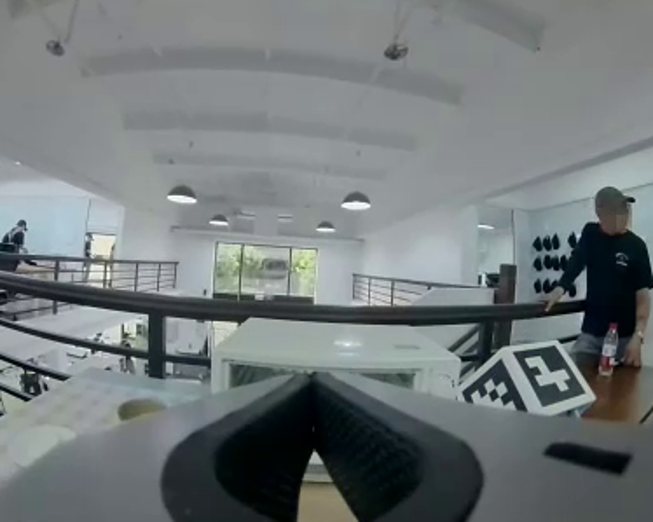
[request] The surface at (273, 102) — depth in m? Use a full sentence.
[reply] The camera is separated from the surface at (273, 102) by 3.61 metres.
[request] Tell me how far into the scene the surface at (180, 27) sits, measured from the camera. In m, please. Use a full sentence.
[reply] Looking through the camera, the surface at (180, 27) is about 2.04 metres away.
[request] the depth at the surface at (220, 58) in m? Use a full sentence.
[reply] The distance between the lens and the surface at (220, 58) is 2.66 metres.
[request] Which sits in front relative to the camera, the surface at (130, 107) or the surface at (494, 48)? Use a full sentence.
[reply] Between the surface at (130, 107) and the surface at (494, 48), the lens is nearest to the surface at (494, 48).
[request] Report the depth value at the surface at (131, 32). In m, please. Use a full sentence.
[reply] Measured from the camera, the surface at (131, 32) is 1.93 metres away.
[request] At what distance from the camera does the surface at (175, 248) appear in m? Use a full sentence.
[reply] The depth of the surface at (175, 248) is 6.56 metres.
